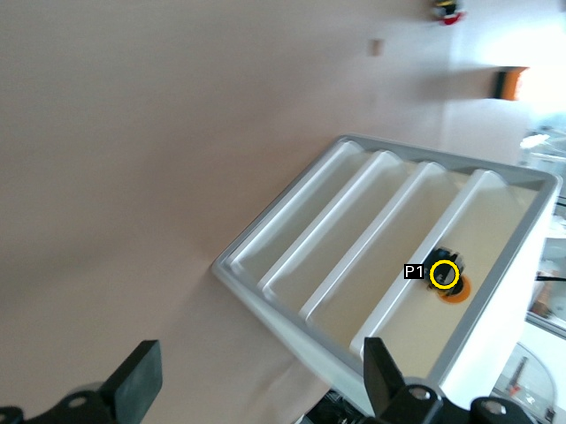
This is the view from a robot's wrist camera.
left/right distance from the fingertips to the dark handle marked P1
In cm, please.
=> right 16.6
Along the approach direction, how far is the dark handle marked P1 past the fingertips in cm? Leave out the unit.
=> 17.1
